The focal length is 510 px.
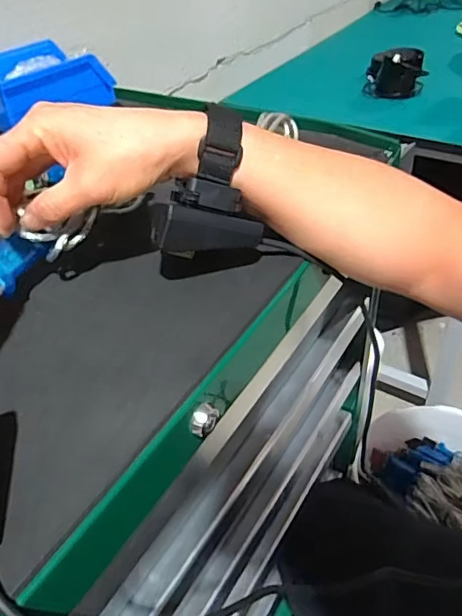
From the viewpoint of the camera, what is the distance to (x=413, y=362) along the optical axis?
4.077 ft

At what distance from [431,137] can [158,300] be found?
2.104 ft

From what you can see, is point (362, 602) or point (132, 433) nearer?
point (132, 433)

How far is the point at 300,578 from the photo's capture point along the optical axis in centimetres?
60.3

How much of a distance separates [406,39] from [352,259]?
45.35 inches

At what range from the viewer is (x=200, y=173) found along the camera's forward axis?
320mm

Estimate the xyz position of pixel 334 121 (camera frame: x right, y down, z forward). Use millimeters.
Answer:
(182, -330, 895)

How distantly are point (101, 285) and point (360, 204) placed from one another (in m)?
0.19

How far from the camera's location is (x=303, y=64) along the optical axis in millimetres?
1106

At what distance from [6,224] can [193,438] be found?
0.17 m

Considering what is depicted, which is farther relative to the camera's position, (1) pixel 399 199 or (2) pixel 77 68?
(2) pixel 77 68

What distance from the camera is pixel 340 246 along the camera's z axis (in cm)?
35.3

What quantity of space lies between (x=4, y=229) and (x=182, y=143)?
0.12 m

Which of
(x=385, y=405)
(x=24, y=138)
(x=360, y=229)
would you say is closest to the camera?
(x=24, y=138)

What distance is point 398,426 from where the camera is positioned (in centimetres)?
100.1

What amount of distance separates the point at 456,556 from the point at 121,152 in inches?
22.16

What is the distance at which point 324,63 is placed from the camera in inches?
43.89

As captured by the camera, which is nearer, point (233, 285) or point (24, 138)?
point (24, 138)

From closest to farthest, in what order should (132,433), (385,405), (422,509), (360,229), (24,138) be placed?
1. (132,433)
2. (24,138)
3. (360,229)
4. (422,509)
5. (385,405)

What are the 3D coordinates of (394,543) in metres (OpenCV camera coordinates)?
(0.195, 0.281, 0.600)

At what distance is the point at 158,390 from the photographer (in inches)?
11.36

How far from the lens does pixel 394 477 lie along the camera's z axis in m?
0.89

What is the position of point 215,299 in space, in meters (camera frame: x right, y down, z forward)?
(-0.011, -0.006, 0.345)
